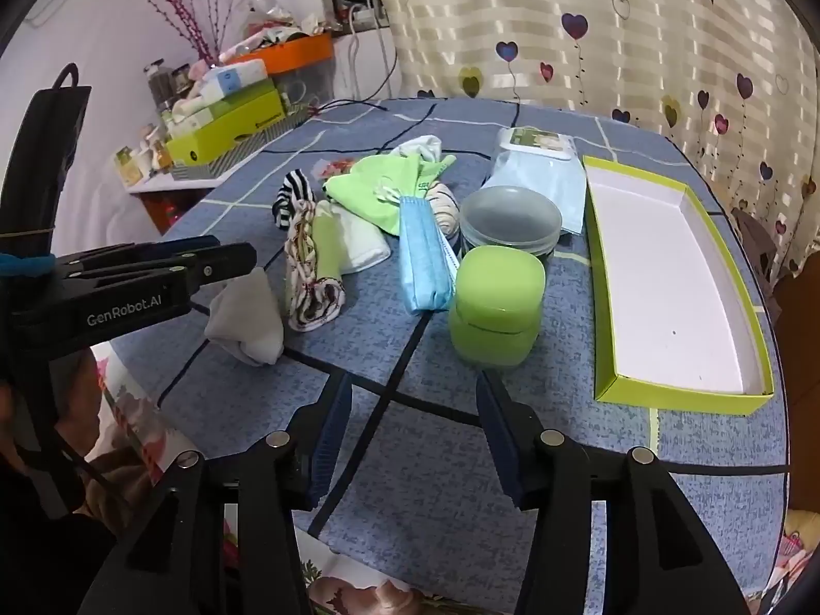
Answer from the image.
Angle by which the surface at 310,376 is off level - 0°
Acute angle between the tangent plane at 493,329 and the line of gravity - 5°
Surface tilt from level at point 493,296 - 7°
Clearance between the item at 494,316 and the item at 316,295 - 3.0 inches
